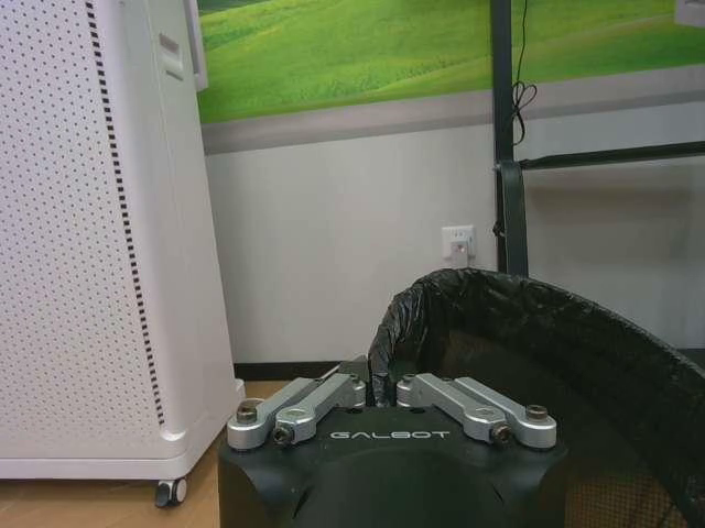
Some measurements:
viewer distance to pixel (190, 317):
85.2 centimetres
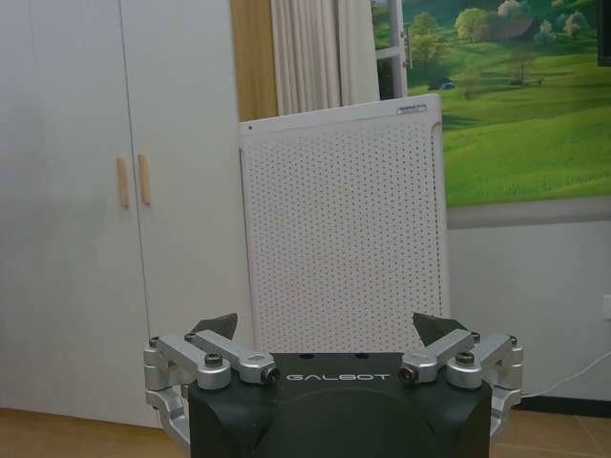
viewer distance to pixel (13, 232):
141.1 centimetres
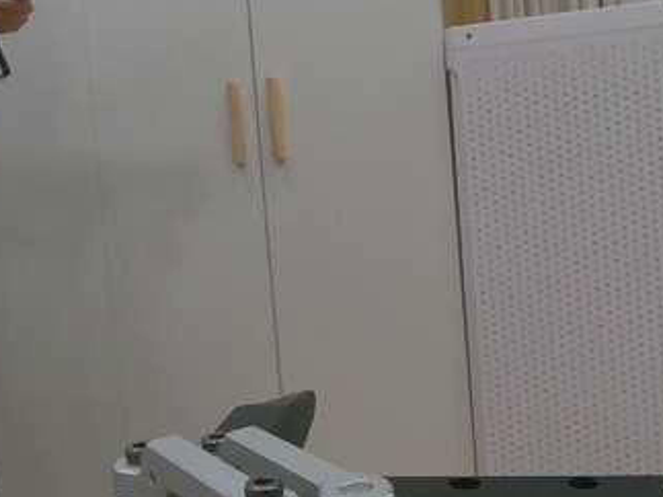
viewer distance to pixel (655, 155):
124.3 centimetres
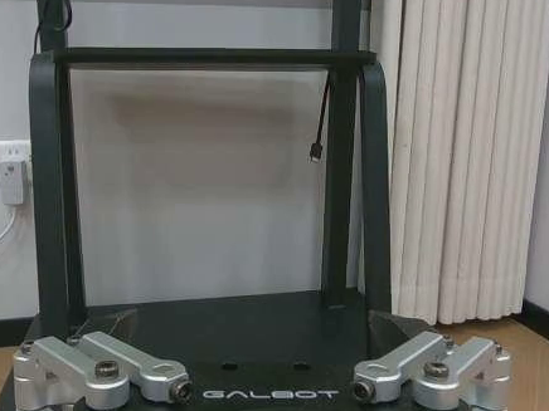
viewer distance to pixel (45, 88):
68.0 centimetres
